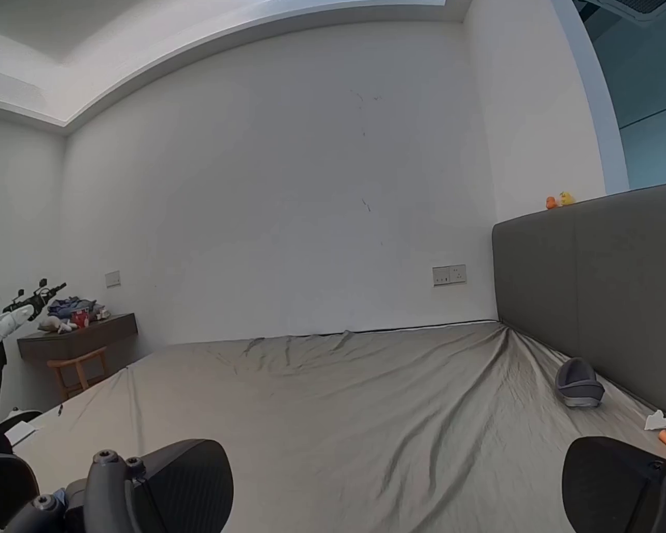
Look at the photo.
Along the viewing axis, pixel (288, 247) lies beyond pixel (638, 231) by 116 cm.
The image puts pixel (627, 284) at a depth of 43 cm.
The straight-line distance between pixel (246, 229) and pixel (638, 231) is 164 cm.
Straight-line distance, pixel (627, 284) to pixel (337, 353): 105 cm.
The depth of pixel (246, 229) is 158 cm.
